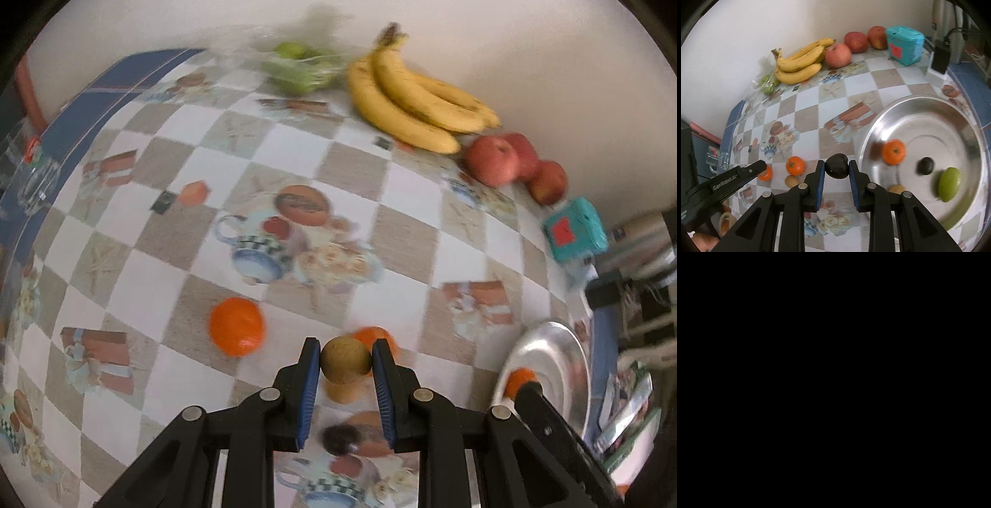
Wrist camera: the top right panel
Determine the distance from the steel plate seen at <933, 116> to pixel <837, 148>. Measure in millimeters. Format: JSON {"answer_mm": 183}
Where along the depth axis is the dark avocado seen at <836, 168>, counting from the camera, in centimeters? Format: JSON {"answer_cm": 11.3}
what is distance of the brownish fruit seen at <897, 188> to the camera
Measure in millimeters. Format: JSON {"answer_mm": 133}
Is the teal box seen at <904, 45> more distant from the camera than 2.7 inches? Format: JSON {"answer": true}
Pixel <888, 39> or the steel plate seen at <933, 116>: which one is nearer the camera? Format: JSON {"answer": "steel plate seen at <933, 116>"}
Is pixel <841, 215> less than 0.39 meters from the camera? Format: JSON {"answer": true}
